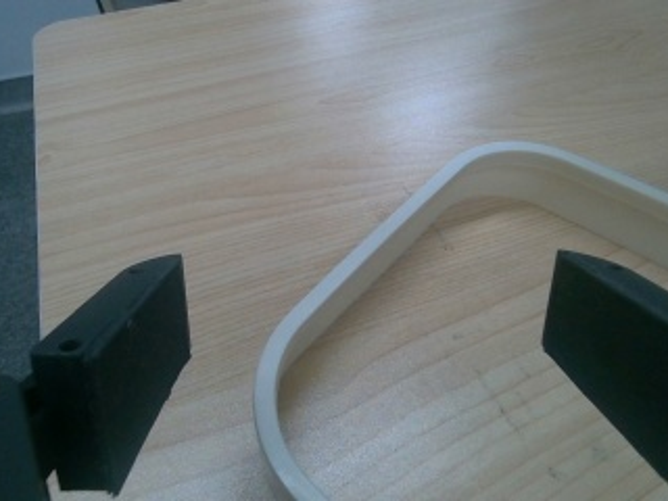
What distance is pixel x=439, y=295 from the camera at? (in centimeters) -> Roughly 18.8 cm.
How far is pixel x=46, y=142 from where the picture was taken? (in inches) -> I'd estimate 9.7 in.
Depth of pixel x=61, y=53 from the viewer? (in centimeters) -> 30.9 cm or so.
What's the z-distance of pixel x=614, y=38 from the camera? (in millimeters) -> Its depth is about 332 mm.
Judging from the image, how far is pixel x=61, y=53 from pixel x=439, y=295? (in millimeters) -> 306 mm
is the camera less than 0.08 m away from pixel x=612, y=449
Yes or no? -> No.
